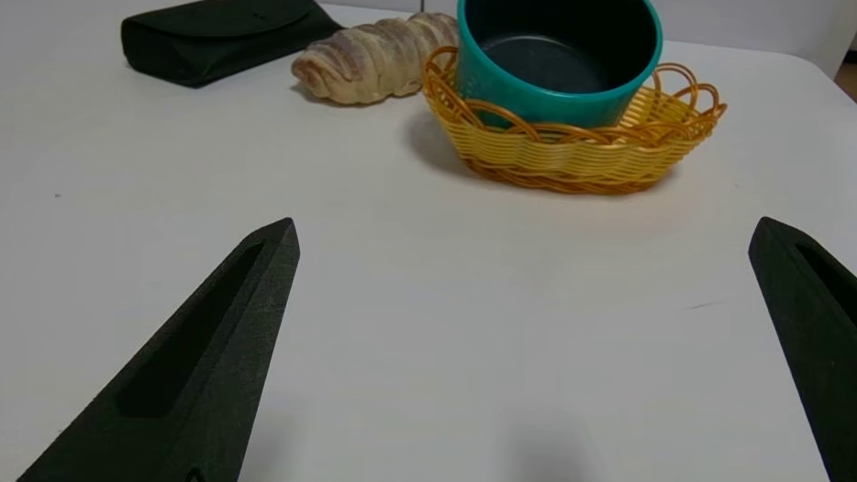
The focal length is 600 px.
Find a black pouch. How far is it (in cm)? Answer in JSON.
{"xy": [194, 41], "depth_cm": 43.6}
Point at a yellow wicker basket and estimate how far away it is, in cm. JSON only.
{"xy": [565, 159], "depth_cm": 34.0}
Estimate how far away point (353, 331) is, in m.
0.26
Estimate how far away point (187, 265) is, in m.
0.28
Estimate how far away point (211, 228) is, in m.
0.31
